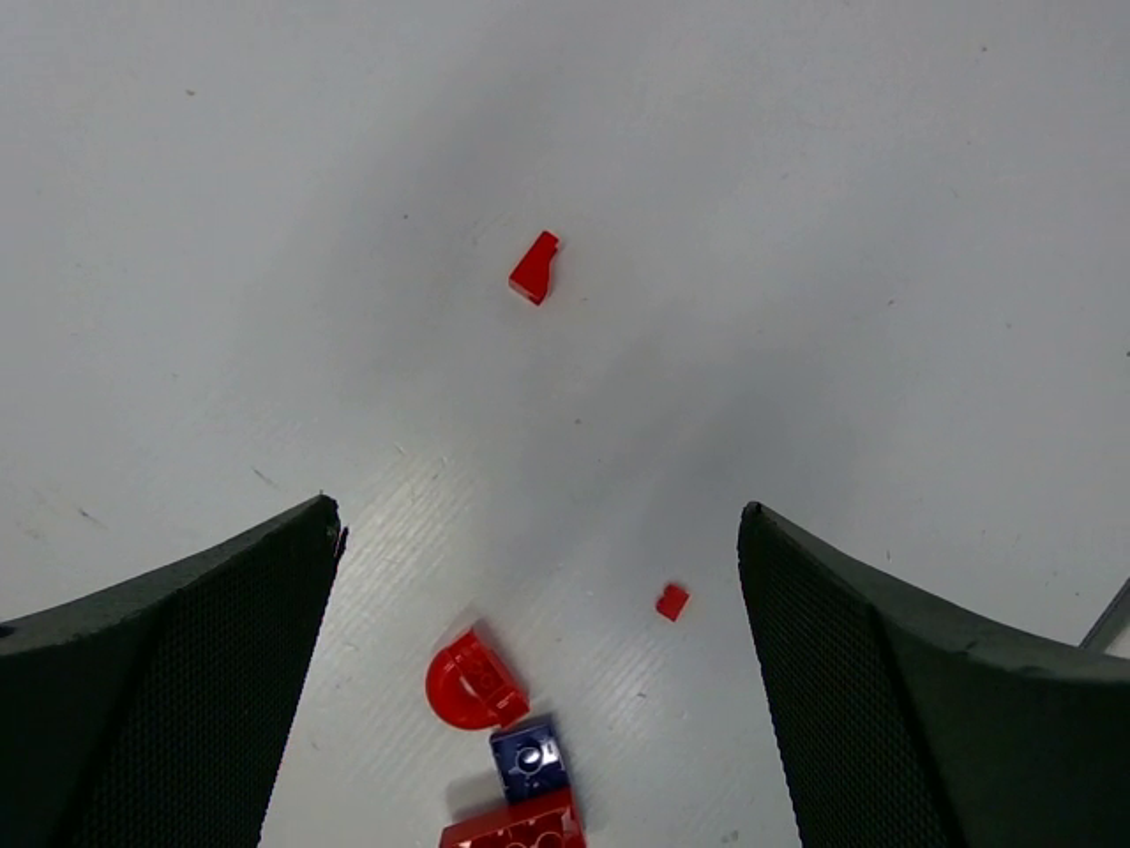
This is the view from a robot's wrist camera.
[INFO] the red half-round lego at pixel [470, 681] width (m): 0.043
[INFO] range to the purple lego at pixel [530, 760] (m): 0.332
